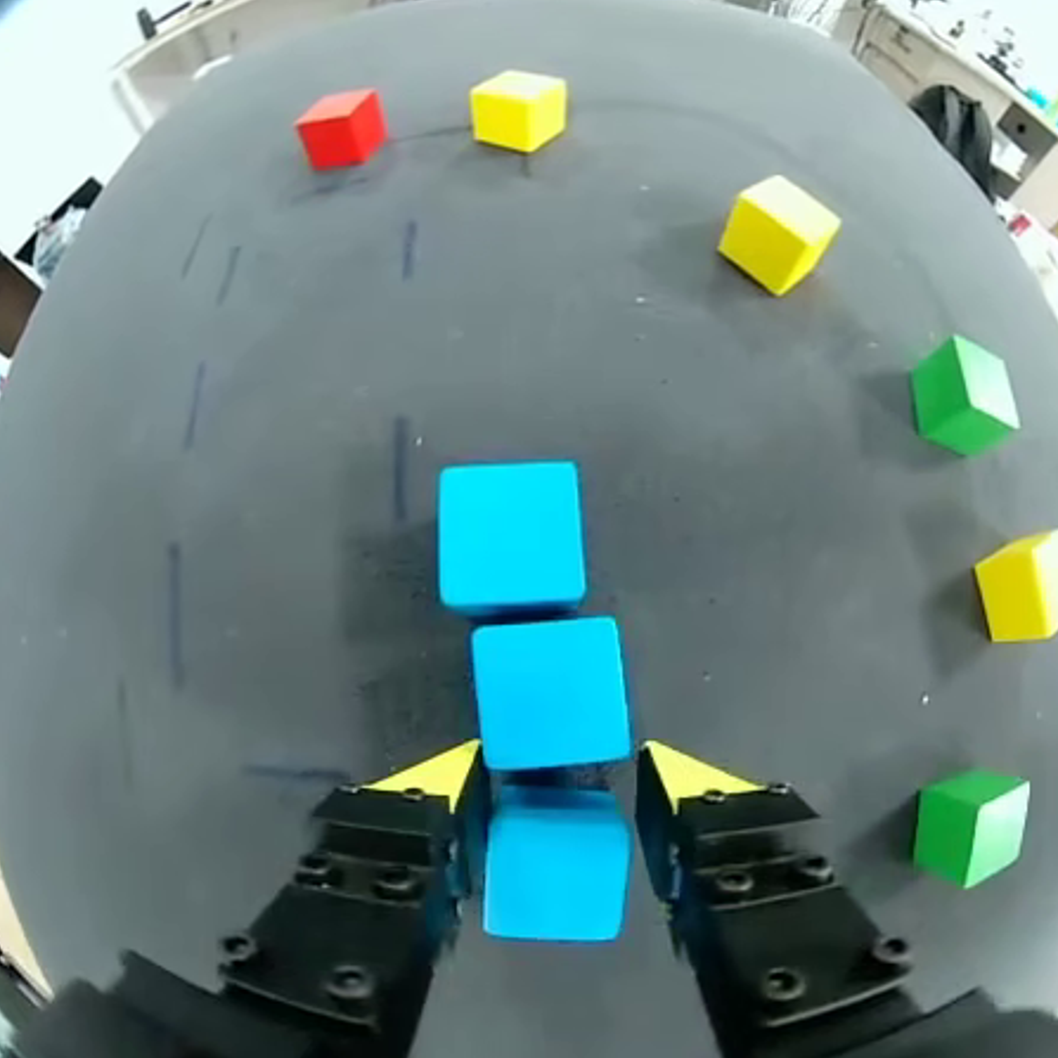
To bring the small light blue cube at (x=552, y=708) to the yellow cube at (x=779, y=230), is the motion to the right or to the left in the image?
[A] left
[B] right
[B] right

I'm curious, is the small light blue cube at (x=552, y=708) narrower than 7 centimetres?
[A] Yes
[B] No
[A] Yes

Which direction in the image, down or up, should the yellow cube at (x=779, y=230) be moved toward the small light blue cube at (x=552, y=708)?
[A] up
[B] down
[B] down

